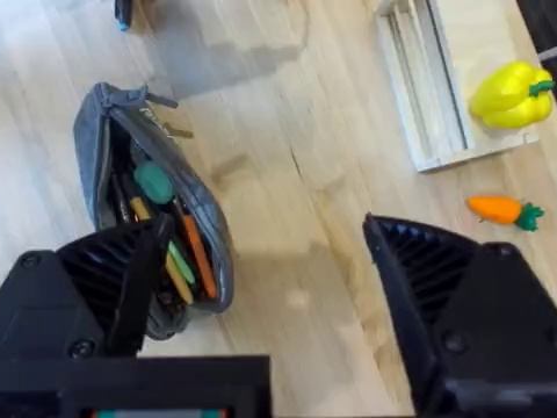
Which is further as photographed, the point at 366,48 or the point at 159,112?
the point at 366,48

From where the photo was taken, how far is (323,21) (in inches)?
18.51

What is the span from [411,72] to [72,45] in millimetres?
359

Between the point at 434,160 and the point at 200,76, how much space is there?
0.848 feet

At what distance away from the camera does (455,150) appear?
0.439 m

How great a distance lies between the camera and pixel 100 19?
42.9cm

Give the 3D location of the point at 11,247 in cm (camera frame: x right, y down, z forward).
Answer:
(-25.8, 3.8, 40.2)

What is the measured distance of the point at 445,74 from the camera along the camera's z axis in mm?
444

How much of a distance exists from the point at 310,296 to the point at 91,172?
0.246 m

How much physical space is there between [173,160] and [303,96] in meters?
0.178

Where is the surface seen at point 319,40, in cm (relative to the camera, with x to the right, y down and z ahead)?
(4.5, -18.7, 46.8)

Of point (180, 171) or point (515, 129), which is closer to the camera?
point (180, 171)

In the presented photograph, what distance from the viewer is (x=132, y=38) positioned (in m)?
0.433

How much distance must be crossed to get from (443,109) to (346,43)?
0.422ft

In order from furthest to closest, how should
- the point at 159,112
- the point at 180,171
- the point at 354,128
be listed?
the point at 354,128
the point at 159,112
the point at 180,171

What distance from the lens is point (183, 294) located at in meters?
0.396

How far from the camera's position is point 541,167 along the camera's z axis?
1.671ft

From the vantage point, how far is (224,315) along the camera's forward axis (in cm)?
43.1

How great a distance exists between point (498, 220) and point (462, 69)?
169 millimetres

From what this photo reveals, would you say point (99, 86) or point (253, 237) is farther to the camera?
point (253, 237)

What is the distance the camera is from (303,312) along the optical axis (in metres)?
0.445

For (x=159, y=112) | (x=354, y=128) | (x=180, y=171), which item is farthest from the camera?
(x=354, y=128)

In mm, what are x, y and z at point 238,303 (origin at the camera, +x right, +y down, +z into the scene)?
(-41, 97, 434)
